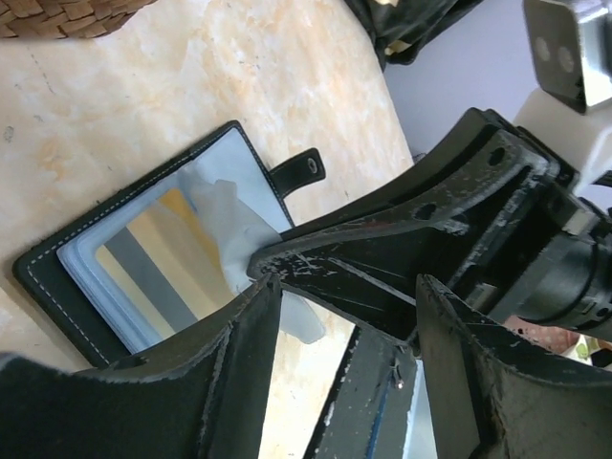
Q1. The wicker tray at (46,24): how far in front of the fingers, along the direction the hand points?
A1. 7cm

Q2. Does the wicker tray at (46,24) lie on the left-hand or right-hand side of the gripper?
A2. left

